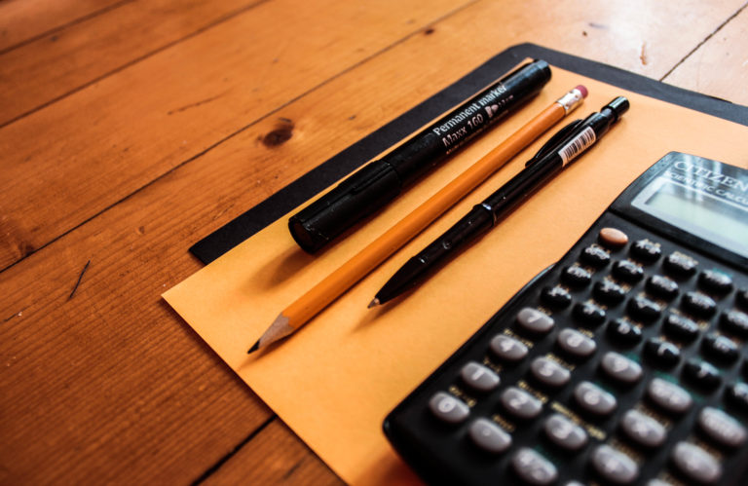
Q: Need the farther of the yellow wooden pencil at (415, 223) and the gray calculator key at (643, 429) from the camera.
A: I'd go with the yellow wooden pencil.
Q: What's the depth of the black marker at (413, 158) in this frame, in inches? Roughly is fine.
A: 11 inches.
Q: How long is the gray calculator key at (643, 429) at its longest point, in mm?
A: Probably 12 millimetres.
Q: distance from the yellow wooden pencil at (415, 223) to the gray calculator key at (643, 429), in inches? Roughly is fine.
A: About 4 inches, straight-line.
